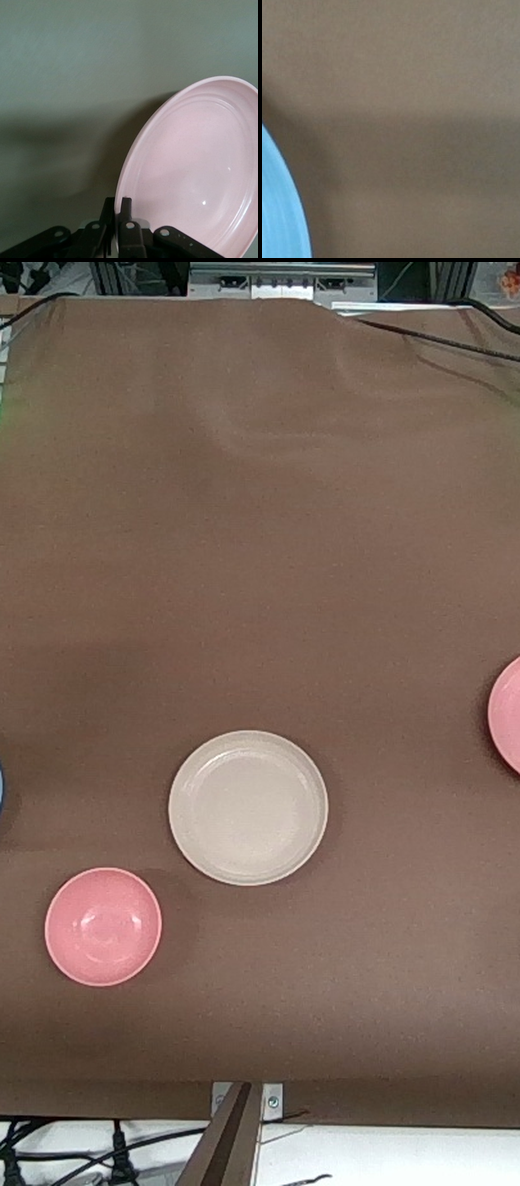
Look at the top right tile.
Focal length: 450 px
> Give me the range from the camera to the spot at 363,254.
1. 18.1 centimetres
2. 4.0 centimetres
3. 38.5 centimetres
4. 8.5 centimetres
1
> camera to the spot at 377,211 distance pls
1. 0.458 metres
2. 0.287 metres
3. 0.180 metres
3
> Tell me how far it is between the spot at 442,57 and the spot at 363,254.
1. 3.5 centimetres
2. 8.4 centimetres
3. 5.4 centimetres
2
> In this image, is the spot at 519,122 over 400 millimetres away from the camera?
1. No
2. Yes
1
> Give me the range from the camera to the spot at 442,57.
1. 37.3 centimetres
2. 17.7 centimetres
2
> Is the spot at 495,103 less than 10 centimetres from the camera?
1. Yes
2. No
2
